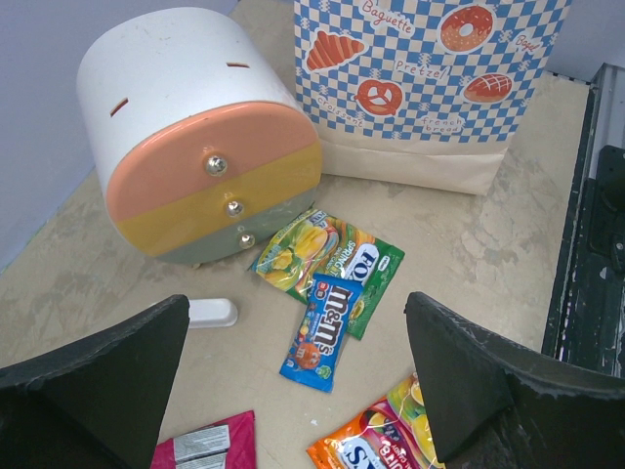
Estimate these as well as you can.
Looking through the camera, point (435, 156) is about 0.489 meters away.
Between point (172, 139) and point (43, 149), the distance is 0.358 meters.
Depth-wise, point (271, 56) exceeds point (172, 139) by 0.408 meters.
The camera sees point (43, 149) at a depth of 0.539 meters.
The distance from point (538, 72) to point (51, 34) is 0.600 meters.
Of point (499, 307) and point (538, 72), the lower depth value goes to point (538, 72).
